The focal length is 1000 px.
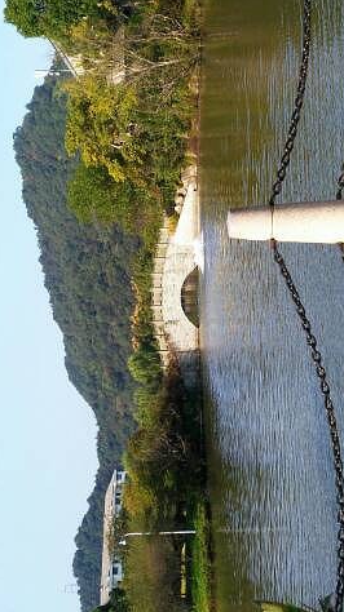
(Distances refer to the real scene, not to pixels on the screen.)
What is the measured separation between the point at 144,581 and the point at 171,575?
1.10m

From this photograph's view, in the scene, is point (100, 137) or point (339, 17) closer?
point (339, 17)

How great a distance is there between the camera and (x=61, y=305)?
188ft

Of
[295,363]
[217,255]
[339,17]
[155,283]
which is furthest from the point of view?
[155,283]

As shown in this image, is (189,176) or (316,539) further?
(189,176)

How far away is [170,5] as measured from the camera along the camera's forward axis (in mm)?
23629

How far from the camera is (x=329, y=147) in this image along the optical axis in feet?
44.8

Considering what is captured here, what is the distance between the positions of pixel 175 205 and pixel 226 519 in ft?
26.7

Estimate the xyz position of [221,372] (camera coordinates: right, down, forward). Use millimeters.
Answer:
(1119, 1490, 22598)

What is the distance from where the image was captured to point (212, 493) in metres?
24.8

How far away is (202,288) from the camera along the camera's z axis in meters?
25.3

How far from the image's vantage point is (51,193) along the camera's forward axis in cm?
5786

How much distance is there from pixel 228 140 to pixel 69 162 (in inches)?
1326

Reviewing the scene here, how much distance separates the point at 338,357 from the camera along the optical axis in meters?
13.4

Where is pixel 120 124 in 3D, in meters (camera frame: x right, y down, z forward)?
(-1.23, -4.38, 24.01)

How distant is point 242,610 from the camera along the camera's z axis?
21073 mm

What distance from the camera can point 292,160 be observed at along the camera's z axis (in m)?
15.5

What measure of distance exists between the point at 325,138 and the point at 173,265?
13.0m

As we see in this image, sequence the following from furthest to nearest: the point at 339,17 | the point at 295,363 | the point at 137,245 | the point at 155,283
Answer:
the point at 137,245, the point at 155,283, the point at 295,363, the point at 339,17

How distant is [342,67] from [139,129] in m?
11.5

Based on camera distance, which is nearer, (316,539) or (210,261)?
(316,539)

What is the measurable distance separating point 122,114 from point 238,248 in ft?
18.0

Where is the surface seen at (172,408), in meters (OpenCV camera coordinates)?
(0.02, 2.71, 26.68)
